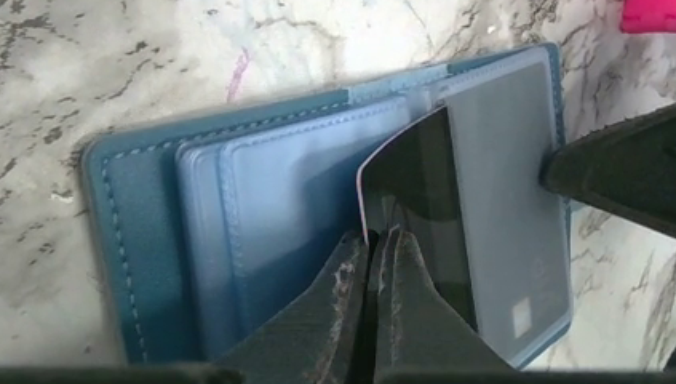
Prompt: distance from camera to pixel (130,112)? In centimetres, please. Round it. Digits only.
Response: 13

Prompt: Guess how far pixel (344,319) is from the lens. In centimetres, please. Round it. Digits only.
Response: 10

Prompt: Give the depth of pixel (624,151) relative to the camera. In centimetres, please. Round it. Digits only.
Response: 19

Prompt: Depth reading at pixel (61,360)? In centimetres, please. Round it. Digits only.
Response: 13

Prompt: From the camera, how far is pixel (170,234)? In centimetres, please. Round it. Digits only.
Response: 13

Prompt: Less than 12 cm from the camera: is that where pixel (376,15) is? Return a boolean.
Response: false

